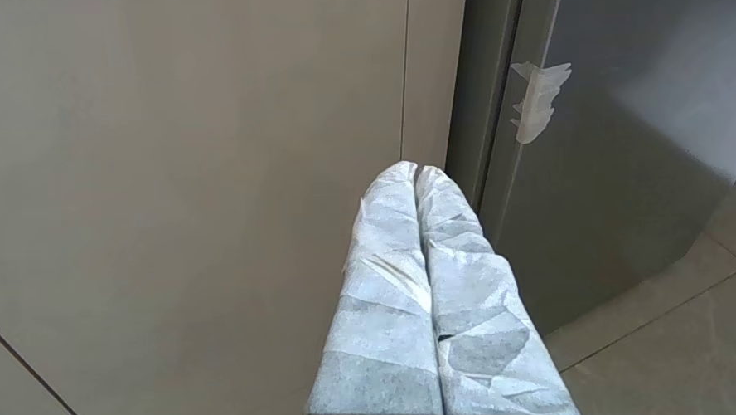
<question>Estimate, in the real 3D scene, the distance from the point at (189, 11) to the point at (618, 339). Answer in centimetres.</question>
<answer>My estimate is 108.8 cm.</answer>
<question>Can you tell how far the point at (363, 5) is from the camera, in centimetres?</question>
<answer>Looks like 49.6 cm.</answer>
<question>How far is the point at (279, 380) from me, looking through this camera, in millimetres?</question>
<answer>Approximately 886 mm.</answer>
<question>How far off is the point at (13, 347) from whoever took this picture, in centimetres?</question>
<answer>Close to 56.0 cm.</answer>
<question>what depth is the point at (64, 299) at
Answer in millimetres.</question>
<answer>Maybe 549 mm.</answer>
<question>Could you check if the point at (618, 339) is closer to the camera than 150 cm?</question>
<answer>Yes.</answer>
